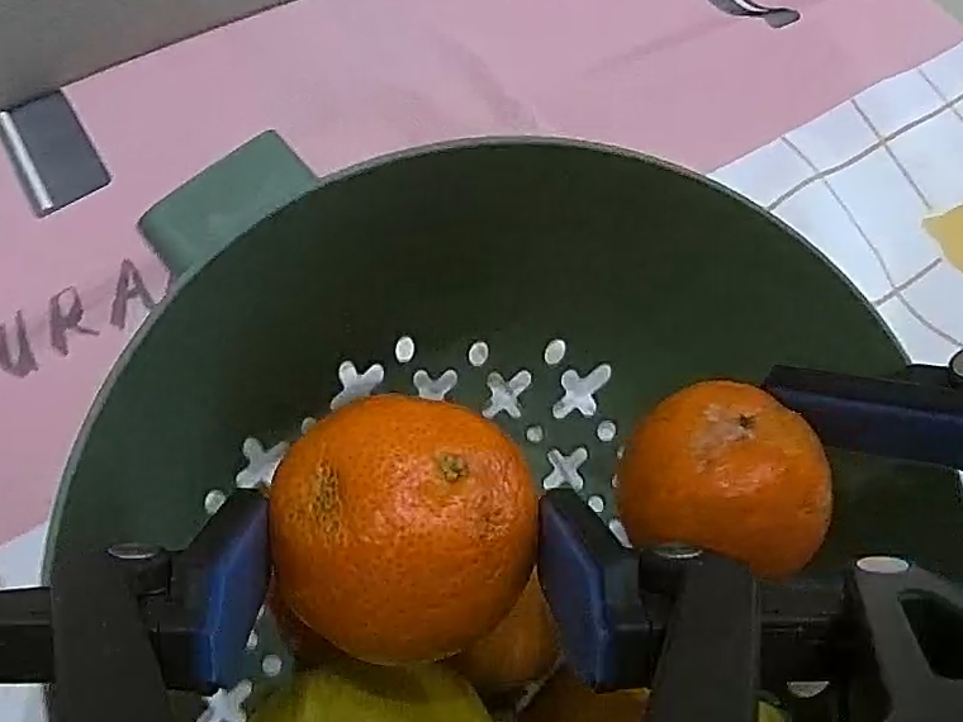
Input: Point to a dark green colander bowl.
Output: (474, 228)
